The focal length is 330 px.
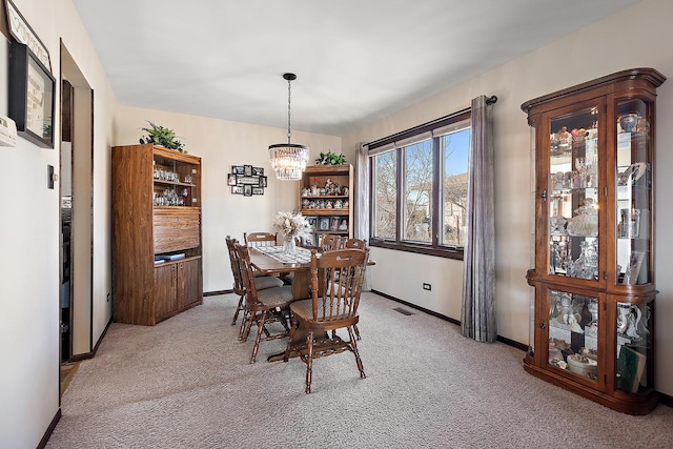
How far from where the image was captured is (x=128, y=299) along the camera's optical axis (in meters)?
3.74

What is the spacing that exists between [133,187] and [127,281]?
107 centimetres

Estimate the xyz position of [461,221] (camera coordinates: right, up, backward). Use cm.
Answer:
(151, 4, -395)

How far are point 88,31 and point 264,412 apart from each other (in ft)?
10.8

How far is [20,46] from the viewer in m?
1.38

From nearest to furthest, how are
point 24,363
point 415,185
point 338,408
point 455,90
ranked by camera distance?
point 24,363, point 338,408, point 455,90, point 415,185

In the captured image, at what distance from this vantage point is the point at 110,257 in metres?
3.73

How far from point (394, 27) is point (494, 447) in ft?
9.73

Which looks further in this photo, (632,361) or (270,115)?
(270,115)

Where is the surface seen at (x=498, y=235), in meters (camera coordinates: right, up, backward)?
(1.65, -0.11, -3.32)

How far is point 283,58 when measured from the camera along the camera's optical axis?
316 cm

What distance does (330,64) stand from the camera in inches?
130

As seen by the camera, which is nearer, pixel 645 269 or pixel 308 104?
pixel 645 269

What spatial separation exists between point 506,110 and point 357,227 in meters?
2.72

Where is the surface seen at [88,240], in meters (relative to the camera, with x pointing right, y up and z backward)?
(-2.24, -0.14, -2.96)

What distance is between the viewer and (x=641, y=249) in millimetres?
2227

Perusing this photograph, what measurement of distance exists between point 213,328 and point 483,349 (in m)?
2.79

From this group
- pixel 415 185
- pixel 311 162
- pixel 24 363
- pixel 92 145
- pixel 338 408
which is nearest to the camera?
pixel 24 363

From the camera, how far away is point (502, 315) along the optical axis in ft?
10.8

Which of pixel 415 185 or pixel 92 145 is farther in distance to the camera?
pixel 415 185

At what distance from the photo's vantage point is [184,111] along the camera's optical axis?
478cm

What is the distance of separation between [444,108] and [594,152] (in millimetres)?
1938

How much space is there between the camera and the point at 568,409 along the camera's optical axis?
6.97ft
